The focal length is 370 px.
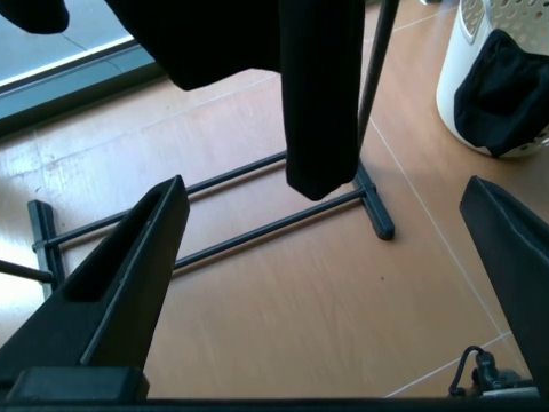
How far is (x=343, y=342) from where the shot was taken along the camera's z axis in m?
0.793

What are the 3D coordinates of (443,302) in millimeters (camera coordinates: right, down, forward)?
(378, 216, 805)

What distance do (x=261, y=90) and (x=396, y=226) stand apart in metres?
0.522

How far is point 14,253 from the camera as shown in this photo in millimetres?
935

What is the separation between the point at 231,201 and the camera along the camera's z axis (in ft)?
3.100

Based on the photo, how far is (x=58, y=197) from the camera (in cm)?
98.4

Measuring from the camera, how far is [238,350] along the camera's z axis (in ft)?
2.643

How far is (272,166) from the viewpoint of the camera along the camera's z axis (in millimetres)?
967

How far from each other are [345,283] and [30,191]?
0.830 metres

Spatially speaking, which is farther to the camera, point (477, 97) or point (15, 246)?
point (15, 246)

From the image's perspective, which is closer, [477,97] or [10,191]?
[477,97]

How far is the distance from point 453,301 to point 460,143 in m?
0.408

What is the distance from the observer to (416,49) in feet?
3.451

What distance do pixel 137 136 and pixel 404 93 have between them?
736mm

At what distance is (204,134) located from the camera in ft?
3.336

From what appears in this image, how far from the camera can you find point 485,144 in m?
0.736

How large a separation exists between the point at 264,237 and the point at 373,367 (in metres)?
0.374

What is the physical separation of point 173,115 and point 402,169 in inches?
24.91

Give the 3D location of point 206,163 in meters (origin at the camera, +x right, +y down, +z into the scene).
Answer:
(-0.172, -0.111, 0.986)

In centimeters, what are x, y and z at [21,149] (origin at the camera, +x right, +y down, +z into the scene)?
(-67.8, -15.3, 105.1)
